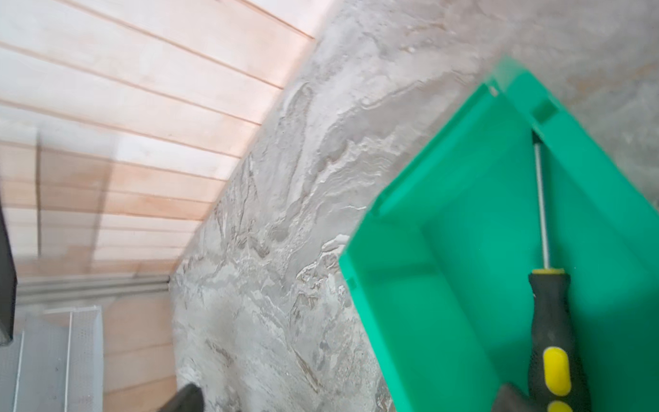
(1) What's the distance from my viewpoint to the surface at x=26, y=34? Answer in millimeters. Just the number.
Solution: 332
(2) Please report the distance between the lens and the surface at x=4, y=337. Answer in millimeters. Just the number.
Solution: 554
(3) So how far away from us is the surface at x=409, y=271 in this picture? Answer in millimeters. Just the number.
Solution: 194
